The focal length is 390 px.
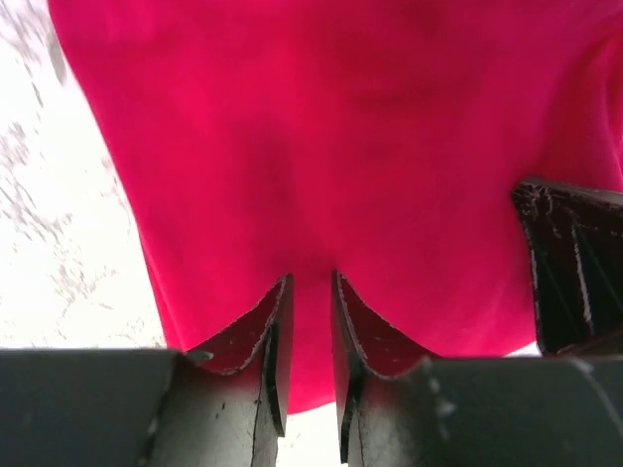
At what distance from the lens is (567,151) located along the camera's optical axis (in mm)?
172

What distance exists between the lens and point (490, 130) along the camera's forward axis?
0.169 meters

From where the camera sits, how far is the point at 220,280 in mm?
160

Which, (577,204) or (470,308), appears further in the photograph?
(470,308)

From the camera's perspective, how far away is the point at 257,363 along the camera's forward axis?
70 millimetres

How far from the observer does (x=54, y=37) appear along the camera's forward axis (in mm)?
159

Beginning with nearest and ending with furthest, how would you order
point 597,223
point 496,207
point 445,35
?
point 597,223 < point 445,35 < point 496,207

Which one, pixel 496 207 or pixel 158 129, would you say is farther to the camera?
pixel 496 207

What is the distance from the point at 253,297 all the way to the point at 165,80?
9.1cm

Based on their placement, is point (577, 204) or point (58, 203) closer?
point (577, 204)

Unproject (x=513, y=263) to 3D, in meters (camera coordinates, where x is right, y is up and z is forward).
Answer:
(0.095, -0.014, 0.181)

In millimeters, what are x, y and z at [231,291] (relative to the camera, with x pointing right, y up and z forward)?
(-33, -24, 161)

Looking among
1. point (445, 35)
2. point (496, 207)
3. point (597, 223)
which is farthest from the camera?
point (496, 207)

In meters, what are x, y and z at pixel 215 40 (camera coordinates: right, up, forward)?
(-0.036, 0.072, 0.145)

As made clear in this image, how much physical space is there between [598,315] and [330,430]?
15.3cm

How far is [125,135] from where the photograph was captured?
14.8 cm

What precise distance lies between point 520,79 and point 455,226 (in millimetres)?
69

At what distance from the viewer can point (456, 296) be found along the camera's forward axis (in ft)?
0.592

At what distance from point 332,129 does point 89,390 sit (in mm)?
138

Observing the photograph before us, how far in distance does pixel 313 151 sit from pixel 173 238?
6.6 centimetres

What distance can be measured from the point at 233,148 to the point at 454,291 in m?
0.117

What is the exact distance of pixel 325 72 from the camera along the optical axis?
0.150m

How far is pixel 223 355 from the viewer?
0.075 m
